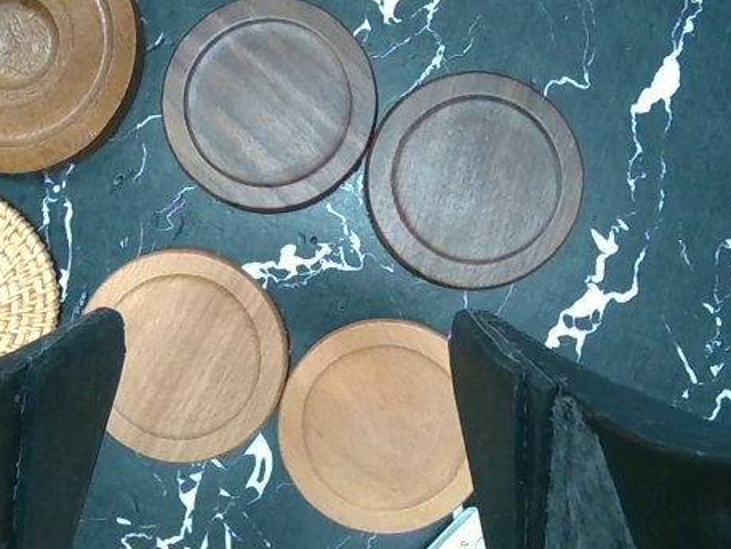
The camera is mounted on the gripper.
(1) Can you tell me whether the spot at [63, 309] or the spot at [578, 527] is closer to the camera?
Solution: The spot at [578, 527].
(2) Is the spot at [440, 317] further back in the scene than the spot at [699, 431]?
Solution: Yes.
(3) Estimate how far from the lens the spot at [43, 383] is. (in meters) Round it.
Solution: 0.10m.
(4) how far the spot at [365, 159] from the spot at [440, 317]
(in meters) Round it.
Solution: 0.07m.
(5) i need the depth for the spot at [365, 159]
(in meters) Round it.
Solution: 0.26m.
